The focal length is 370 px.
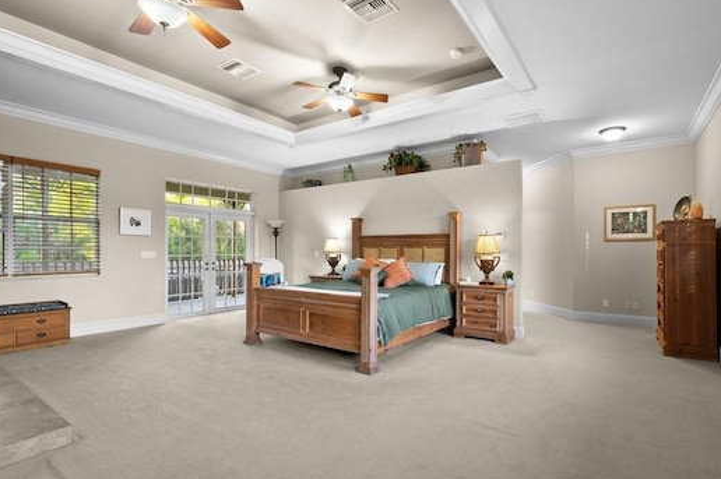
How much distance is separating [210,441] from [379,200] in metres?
4.76

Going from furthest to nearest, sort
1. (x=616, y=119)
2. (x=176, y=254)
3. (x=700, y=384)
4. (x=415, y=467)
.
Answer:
(x=176, y=254) → (x=616, y=119) → (x=700, y=384) → (x=415, y=467)

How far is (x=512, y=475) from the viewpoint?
1773 mm

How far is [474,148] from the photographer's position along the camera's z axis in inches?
217

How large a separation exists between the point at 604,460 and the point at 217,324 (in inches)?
211

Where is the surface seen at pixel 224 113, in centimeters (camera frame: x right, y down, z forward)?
(-173, -161, 501)

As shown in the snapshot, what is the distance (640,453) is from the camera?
1.92 m

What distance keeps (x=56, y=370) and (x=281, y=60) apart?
374 centimetres

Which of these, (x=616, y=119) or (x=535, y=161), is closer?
(x=616, y=119)

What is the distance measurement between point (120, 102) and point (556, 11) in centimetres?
470

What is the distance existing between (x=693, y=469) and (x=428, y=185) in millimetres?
4623

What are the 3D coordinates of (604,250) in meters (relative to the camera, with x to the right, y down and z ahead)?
(3.90, 0.18, 5.61)

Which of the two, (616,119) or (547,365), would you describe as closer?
(547,365)

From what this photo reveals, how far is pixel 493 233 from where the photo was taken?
16.8ft

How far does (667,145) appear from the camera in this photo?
5155 mm

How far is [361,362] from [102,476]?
2.09 meters

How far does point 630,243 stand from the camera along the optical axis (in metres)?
5.38

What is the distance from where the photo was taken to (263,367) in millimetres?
3651

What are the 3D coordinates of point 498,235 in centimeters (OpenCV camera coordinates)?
(195, -5, 507)

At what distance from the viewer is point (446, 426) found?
7.63 feet

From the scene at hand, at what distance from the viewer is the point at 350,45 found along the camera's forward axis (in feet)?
12.1

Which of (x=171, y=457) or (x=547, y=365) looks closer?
(x=171, y=457)

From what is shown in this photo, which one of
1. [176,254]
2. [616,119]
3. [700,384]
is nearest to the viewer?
[700,384]
